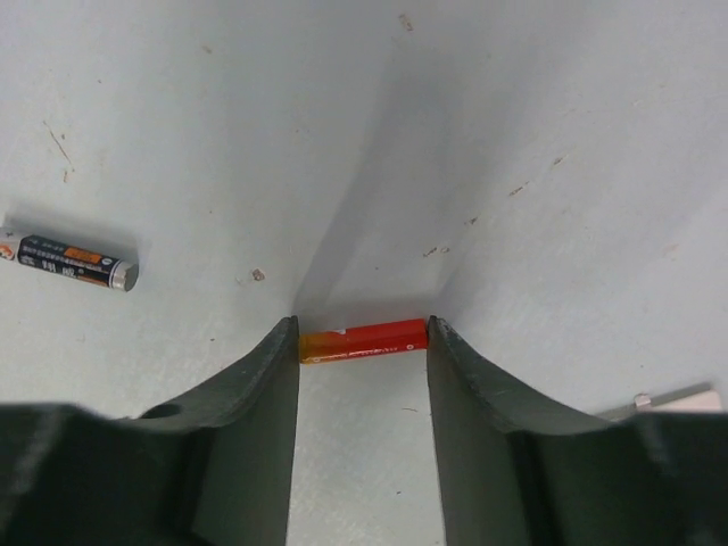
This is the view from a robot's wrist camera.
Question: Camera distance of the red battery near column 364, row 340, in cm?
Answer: 14.6 cm

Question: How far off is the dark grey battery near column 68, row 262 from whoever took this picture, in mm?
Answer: 136 mm

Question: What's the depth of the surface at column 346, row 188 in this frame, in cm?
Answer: 13.3 cm

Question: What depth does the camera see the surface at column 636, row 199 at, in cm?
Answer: 13.1 cm

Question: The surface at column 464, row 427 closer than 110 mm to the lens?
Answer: yes

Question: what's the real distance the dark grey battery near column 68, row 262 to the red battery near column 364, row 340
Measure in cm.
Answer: 9.5 cm

